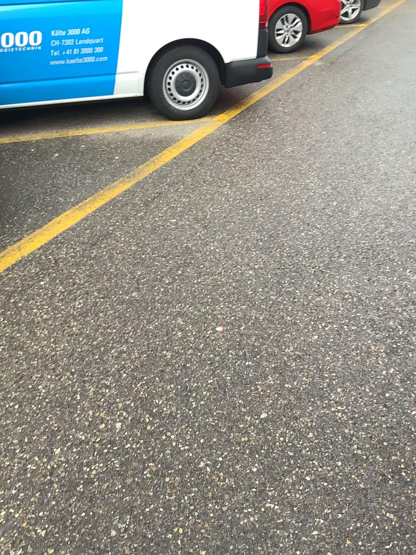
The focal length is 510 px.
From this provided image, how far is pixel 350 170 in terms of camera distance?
146 inches

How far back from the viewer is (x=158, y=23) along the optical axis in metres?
4.24

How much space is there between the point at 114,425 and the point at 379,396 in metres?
0.98

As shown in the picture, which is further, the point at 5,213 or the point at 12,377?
the point at 5,213

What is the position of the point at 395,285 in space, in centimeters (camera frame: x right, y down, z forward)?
(93, 4, 252)

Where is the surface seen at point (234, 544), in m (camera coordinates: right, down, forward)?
(0.07, 0.77, 1.47)

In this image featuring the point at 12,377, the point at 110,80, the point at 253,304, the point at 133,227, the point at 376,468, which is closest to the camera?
the point at 376,468

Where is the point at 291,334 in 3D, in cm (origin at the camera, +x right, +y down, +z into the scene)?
(37, 25, 223)

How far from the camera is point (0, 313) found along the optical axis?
92.4 inches

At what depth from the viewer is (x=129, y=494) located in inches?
62.9

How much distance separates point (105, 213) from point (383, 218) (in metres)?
1.74

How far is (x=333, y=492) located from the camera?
1.60 m

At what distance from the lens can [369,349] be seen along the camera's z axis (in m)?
2.14

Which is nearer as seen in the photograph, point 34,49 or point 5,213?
point 5,213

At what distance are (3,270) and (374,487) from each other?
6.65ft

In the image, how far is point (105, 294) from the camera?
2.48 metres

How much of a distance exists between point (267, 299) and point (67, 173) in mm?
2066

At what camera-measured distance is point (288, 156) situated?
3.98 m

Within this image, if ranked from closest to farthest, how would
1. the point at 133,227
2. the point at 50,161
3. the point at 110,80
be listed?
the point at 133,227
the point at 50,161
the point at 110,80

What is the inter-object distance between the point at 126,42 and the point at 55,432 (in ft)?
11.5

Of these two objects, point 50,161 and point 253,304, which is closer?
point 253,304

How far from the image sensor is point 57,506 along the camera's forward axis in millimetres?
1565

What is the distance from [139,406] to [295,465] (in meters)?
0.61
